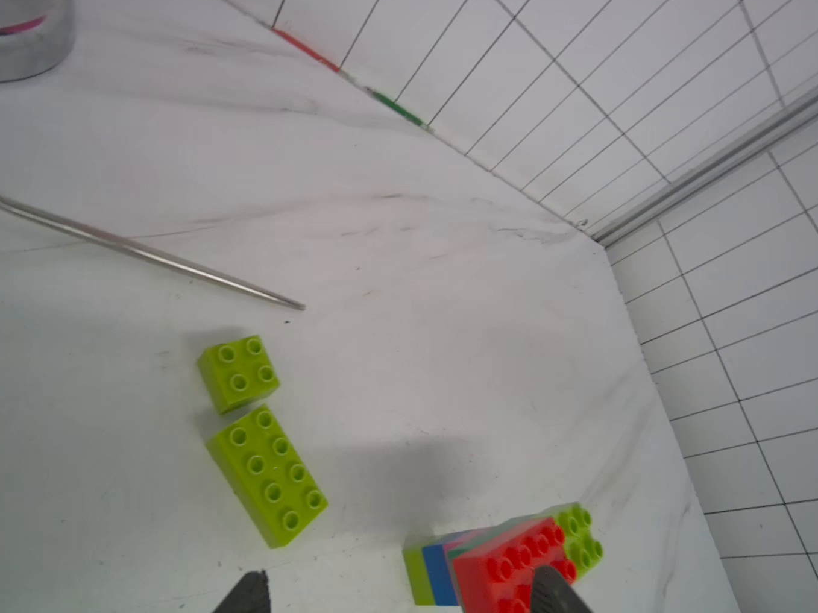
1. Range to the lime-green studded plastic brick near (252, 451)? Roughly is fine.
21 cm.
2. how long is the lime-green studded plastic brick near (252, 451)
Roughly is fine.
6 cm.
